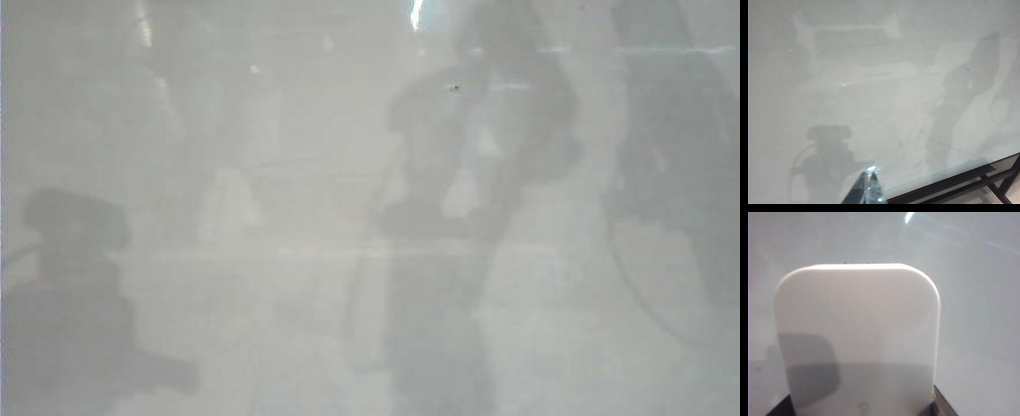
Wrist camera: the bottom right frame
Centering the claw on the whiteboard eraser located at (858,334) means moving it 0.3 centimetres to the left and 3.2 centimetres up.
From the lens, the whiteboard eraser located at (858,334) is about 8.1 centimetres away.
